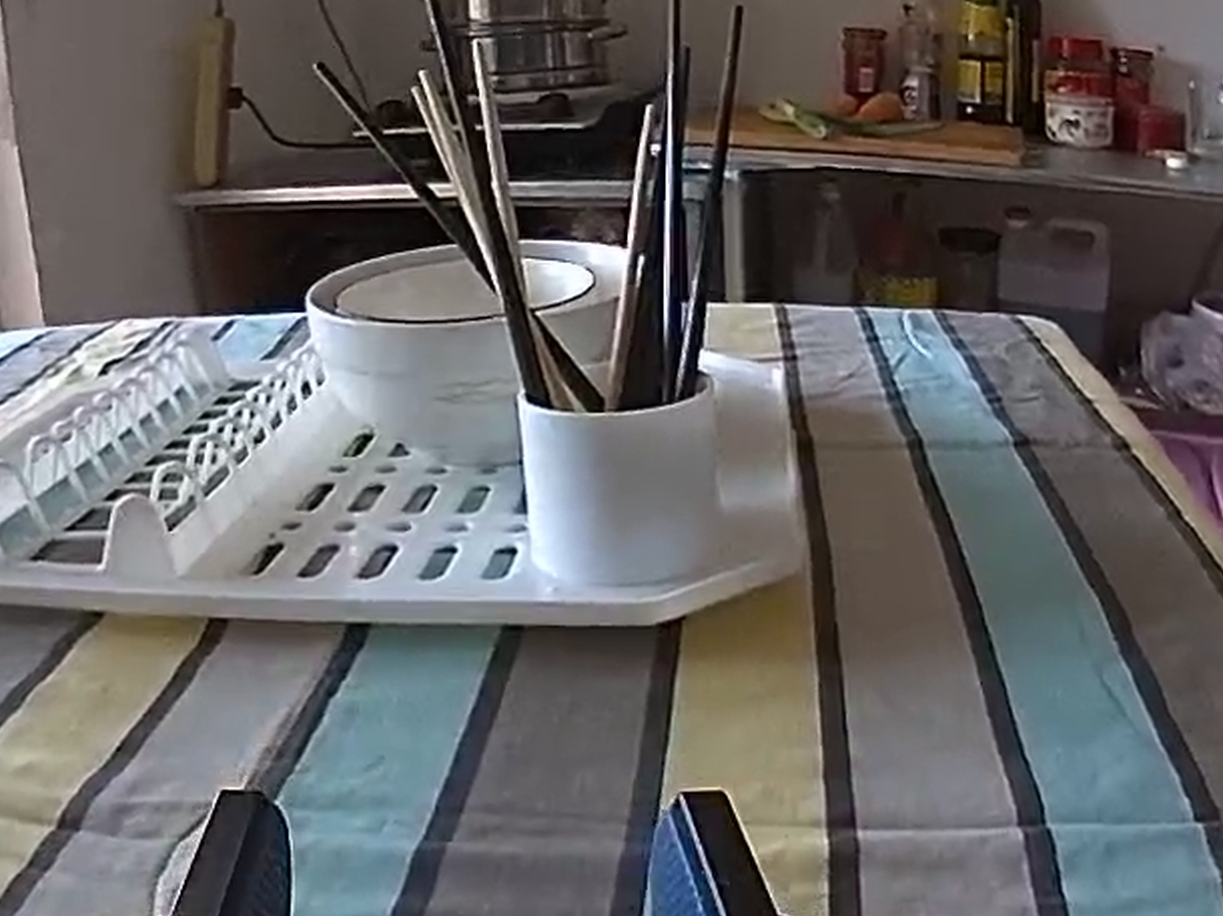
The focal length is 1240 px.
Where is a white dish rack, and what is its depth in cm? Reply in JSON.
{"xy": [219, 490], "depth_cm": 49.2}
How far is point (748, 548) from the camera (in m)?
0.414
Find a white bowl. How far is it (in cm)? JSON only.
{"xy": [420, 355], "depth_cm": 48.7}
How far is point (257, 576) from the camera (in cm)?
45.2
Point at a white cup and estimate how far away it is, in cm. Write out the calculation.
Location: (620, 490)
Edge pixels: (526, 493), (718, 480)
Size in pixels = √((718 − 526)² + (493 − 480)²) = 192 px
Real size ≈ 6.4 cm
Distance = focal length × real size / size in pixels = 1240 × 6.4 / 192 = 41.3 cm
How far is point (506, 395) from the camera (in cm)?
49.4
